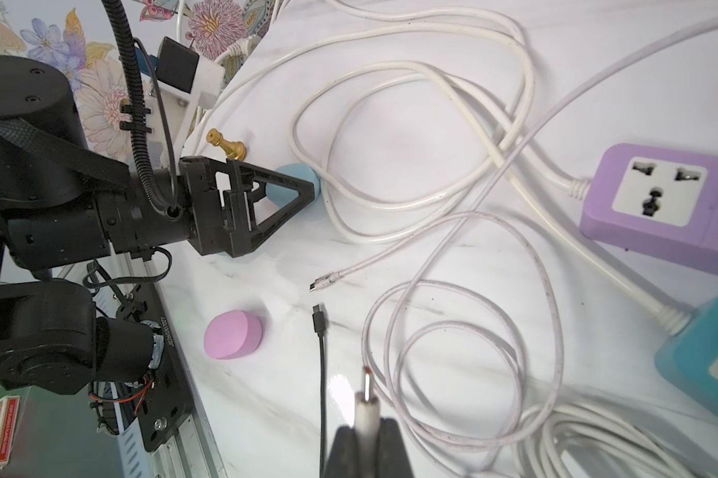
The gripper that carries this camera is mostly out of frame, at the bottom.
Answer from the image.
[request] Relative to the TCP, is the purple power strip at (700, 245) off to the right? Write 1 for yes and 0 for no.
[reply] 1
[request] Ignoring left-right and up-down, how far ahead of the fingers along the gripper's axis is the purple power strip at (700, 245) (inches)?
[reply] 4 inches
